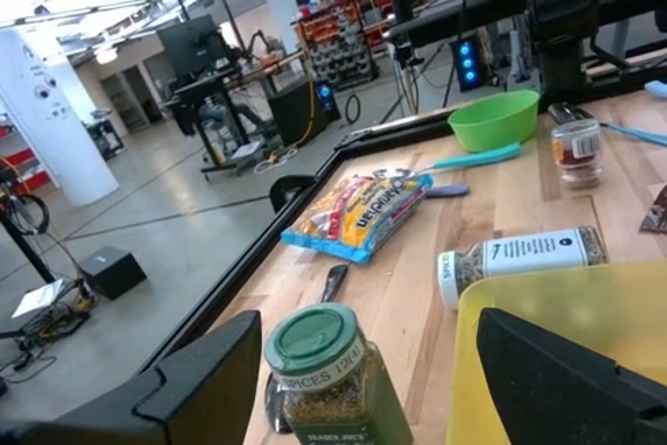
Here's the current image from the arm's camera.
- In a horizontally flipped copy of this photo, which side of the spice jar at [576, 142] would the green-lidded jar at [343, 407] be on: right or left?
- right
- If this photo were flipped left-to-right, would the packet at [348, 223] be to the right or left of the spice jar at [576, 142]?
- right
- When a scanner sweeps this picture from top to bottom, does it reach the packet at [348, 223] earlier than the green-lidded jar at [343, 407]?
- yes
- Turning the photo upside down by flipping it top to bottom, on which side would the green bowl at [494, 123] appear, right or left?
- right
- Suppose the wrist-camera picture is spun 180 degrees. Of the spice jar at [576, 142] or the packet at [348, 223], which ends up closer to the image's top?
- the packet
